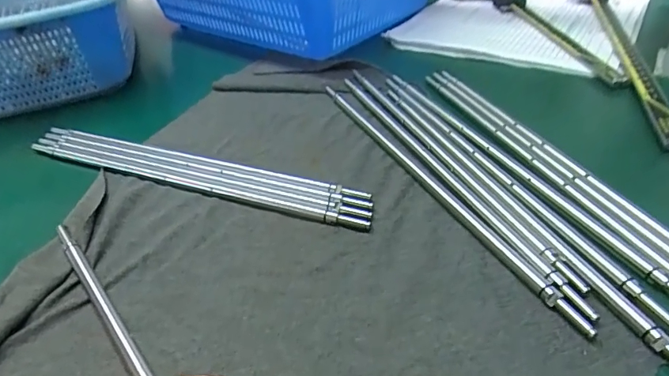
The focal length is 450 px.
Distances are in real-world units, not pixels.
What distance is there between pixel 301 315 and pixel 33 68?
1.065ft

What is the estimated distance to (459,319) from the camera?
0.206 meters

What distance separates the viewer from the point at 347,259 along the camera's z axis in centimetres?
24.0

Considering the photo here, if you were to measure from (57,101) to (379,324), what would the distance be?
359 millimetres

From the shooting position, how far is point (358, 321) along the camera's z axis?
0.687 feet

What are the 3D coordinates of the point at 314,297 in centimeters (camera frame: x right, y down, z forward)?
(-1.0, 5.5, 22.2)

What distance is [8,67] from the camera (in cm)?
36.2

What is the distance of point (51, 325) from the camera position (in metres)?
0.217

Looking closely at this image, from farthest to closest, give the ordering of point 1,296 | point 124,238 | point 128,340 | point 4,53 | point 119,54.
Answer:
point 119,54 > point 4,53 > point 124,238 > point 1,296 > point 128,340

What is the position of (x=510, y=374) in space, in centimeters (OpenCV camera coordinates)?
(7.3, 7.7, 18.5)

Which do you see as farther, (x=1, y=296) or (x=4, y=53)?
(x=4, y=53)

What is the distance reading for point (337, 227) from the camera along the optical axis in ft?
0.848

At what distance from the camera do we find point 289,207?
0.273m

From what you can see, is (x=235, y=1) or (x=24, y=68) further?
(x=235, y=1)

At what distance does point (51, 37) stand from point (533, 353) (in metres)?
0.405

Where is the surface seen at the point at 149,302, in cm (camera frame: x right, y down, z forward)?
(-9.3, 5.8, 22.4)

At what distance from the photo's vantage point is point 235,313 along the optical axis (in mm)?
216

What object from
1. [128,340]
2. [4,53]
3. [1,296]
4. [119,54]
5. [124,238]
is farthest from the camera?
[119,54]

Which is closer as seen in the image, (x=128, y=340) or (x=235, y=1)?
(x=128, y=340)

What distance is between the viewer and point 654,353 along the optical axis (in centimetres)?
18.1

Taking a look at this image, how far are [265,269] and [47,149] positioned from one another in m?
0.222

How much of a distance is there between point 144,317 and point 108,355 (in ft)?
0.073

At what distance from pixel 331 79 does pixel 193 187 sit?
0.183 meters
